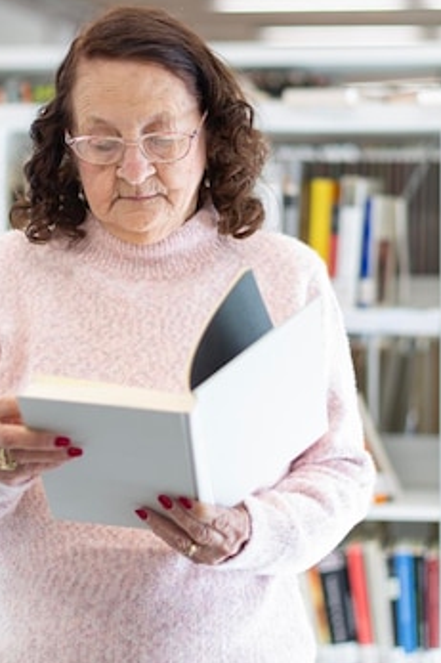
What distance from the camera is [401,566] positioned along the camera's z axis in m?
3.55

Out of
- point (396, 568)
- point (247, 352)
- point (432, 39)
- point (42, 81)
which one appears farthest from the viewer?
point (432, 39)

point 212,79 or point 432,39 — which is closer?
point 212,79

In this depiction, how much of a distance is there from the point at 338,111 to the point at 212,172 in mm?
1555

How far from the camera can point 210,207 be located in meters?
1.90

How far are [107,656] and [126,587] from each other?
0.25 feet

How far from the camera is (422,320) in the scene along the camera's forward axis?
342 centimetres

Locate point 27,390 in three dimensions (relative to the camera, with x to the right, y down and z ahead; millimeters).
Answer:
(-183, 56, 1510)

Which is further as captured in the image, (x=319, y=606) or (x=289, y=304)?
(x=319, y=606)

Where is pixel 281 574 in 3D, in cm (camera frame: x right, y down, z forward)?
(7, 27, 178)

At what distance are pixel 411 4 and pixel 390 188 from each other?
7.22m

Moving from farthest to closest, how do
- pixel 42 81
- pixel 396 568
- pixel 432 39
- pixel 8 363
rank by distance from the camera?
pixel 432 39, pixel 42 81, pixel 396 568, pixel 8 363

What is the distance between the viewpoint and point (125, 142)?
5.82 ft

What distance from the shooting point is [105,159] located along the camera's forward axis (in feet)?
5.86

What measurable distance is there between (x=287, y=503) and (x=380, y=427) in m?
2.05

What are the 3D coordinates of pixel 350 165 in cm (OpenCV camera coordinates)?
(31, -39, 374)

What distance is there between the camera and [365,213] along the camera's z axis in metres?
3.60

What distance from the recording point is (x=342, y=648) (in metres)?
3.55

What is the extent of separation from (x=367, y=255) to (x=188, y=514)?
2081mm

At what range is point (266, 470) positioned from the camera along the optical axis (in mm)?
1668

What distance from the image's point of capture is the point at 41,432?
156 cm

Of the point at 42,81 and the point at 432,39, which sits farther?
the point at 432,39

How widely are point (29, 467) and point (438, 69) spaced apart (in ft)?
9.53
